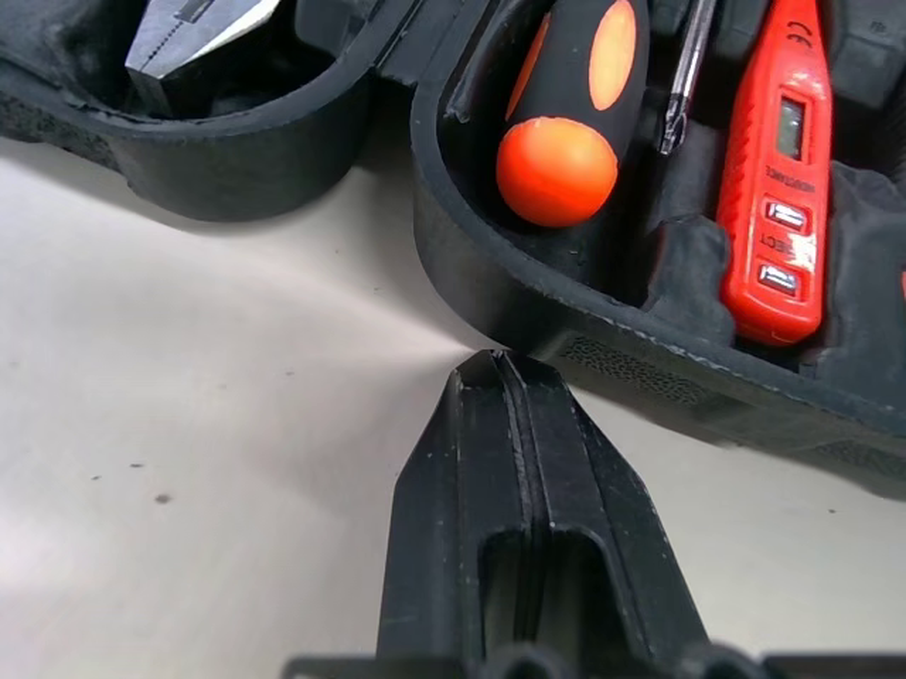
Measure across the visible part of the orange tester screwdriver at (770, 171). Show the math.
Physical size ≈ 1.9 cm
Opposite edges: (724, 170), (830, 174)
Apparent size = √((830 - 724)² + (174 - 170)²) = 106 px
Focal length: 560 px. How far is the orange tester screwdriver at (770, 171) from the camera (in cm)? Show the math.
Depth = focal length × physical size / apparent size = 560 × 1.9 / 106 = 10.0 cm
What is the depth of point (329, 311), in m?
0.102
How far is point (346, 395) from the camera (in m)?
0.097
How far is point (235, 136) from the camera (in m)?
0.081
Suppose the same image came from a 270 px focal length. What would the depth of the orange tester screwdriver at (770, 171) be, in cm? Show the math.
Depth = focal length × physical size / apparent size = 270 × 1.9 / 106 = 4.8 cm
